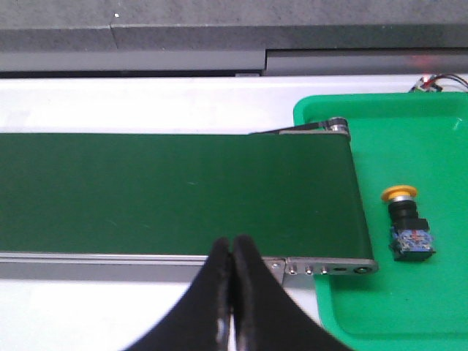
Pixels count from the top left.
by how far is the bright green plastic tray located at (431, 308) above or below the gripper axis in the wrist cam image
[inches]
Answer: 7.2 inches down
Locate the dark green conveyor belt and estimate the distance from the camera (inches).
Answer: (176, 193), 14.6 inches
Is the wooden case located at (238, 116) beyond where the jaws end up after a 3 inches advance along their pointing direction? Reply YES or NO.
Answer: not found
